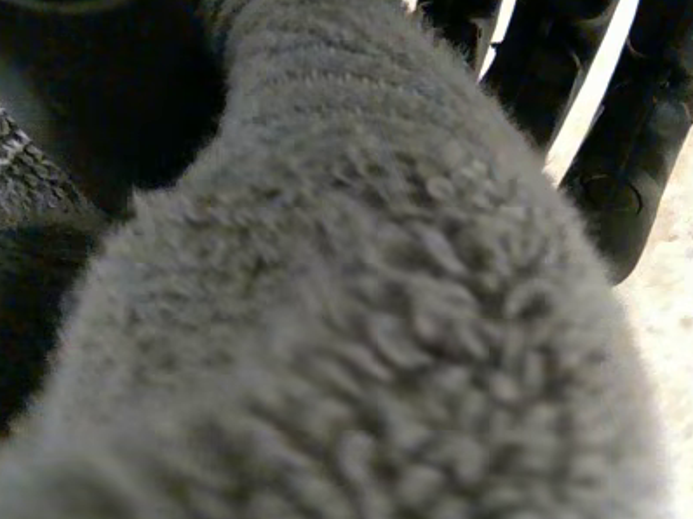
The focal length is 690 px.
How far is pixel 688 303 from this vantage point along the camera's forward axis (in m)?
0.60

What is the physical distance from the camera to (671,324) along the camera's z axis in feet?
1.98

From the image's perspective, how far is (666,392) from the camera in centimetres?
59.5

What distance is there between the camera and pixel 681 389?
58.9 cm
